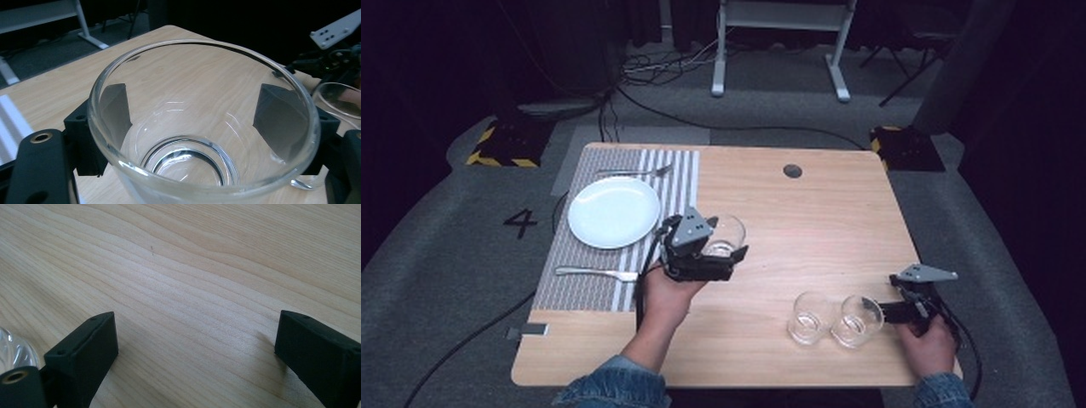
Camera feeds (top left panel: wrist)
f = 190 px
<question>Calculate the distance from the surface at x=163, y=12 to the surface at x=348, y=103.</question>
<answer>146.0 cm</answer>
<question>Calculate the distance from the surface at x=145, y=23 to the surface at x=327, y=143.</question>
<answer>247.8 cm</answer>
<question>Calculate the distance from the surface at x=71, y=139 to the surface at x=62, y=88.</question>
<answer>35.8 cm</answer>
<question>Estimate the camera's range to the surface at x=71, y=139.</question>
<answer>7.6 cm</answer>
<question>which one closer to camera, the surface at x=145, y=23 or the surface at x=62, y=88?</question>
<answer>The surface at x=62, y=88</answer>
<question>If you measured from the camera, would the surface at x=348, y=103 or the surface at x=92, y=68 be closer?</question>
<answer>The surface at x=348, y=103</answer>
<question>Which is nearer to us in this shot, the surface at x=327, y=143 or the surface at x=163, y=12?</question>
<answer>The surface at x=327, y=143</answer>
